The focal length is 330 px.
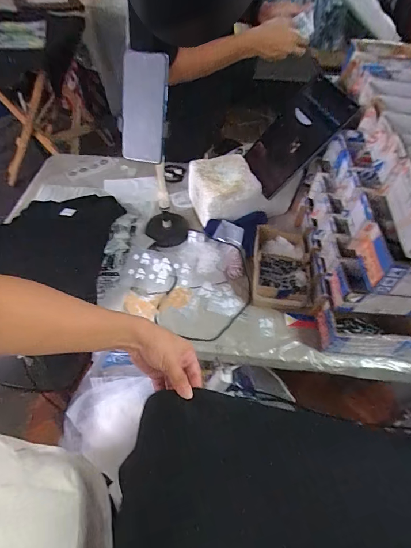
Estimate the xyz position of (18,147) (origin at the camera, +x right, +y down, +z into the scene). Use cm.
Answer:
(-122.1, -82.6, 212.7)

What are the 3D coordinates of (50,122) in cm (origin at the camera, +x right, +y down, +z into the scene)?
(-114.4, -112.3, 241.0)

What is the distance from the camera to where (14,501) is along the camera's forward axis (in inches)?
8.93

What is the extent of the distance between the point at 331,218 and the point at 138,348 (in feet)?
1.444

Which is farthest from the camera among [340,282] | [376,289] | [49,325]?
[340,282]

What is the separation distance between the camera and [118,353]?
0.799 meters

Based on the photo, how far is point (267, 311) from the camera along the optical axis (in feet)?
2.232

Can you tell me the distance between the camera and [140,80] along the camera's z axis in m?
0.508

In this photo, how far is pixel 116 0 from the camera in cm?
191.1

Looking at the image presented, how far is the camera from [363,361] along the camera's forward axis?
618 millimetres

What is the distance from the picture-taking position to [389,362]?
62.0 cm

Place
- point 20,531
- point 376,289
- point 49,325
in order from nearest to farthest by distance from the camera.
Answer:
point 20,531
point 49,325
point 376,289

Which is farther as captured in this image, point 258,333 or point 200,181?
point 200,181

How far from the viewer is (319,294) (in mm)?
646

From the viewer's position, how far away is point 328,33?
175.4 cm

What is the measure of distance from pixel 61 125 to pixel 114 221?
6.734ft

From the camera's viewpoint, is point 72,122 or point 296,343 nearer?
point 296,343

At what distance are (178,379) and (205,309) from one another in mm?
240

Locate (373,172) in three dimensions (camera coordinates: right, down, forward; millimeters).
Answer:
(303, -183, 585)

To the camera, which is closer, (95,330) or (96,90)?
(95,330)

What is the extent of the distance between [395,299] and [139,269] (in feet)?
1.657

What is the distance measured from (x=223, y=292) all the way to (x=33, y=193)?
2.085 feet

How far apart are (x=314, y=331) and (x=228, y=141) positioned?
31.12 inches
